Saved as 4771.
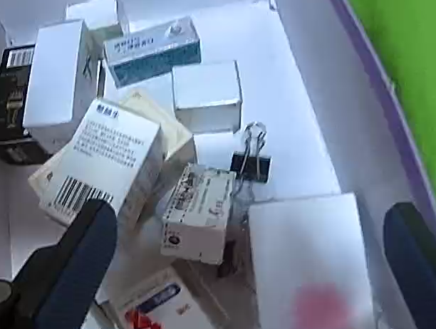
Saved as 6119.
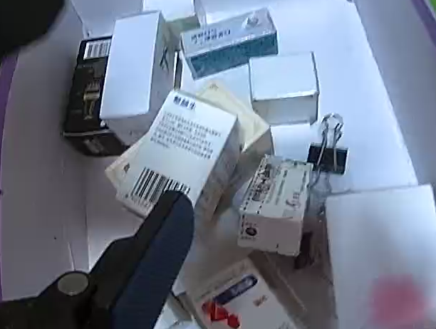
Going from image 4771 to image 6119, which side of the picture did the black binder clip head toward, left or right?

right

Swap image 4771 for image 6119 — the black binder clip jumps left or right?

right

